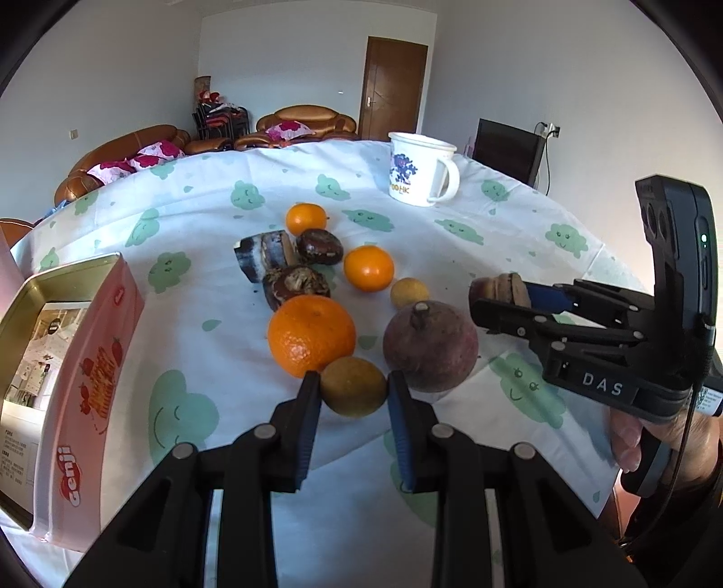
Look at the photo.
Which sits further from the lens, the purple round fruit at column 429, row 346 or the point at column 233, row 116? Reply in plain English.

I think the point at column 233, row 116.

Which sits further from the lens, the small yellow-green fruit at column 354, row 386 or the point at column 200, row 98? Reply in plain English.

I think the point at column 200, row 98.

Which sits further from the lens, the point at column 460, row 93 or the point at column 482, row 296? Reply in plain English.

I think the point at column 460, row 93.

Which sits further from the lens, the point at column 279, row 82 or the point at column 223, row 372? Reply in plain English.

I think the point at column 279, row 82.

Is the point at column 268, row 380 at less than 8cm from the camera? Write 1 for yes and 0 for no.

0

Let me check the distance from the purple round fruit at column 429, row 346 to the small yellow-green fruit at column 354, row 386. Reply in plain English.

Estimated: 4.1cm.

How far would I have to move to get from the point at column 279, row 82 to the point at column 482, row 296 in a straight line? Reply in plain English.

442.0cm or so.

